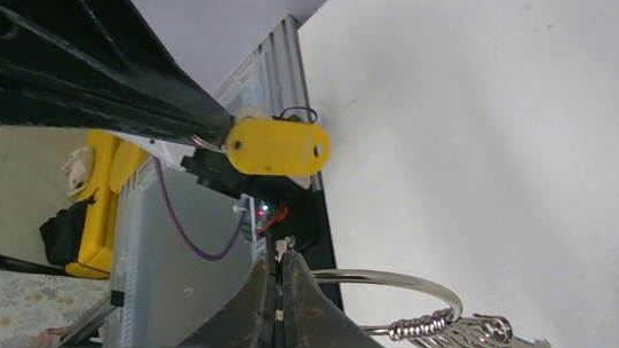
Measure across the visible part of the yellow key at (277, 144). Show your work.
Actual span ~ 2.1 cm
Opposite edges: (276, 174), (279, 120)
Span in the image = sqrt((279 - 276)**2 + (174 - 120)**2) = 54 px
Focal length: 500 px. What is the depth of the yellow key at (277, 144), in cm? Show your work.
Distance from the camera = focal length * actual span / span in the image = 500 * 2.1 / 54 = 19.4 cm
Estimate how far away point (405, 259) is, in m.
0.45
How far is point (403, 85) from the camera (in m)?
0.52
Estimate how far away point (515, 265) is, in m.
0.37
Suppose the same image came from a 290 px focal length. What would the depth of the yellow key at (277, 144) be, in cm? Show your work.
Distance from the camera = focal length * actual span / span in the image = 290 * 2.1 / 54 = 11.3 cm
